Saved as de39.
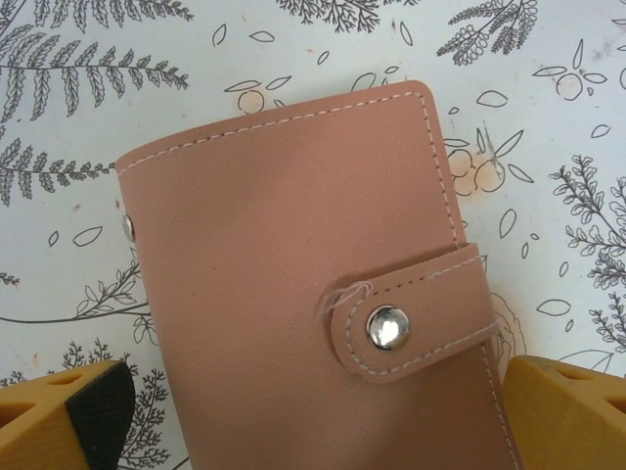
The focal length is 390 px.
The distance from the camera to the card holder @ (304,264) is 8cm.
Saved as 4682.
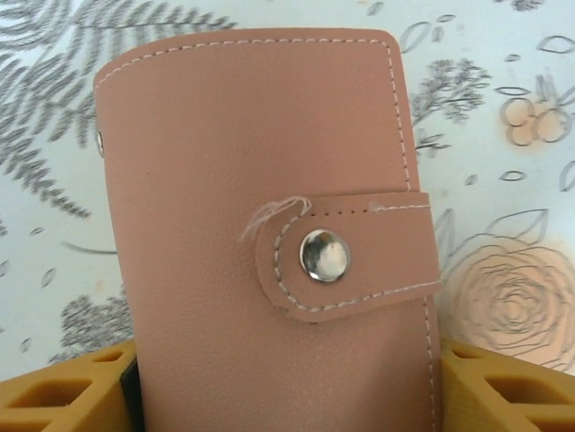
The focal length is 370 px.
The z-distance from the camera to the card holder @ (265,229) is 6cm.
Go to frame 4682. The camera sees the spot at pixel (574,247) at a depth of 10cm.
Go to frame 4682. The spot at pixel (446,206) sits 10cm from the camera.
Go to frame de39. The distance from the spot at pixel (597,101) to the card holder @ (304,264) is 10cm.
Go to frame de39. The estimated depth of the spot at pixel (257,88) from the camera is 11cm.
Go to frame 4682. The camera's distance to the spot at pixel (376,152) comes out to 7cm.
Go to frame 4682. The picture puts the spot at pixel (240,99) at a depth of 7cm.
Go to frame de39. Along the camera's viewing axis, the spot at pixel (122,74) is 11cm out.
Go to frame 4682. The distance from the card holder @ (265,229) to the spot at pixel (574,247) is 9cm.
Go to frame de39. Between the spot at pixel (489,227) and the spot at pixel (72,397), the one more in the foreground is the spot at pixel (72,397).
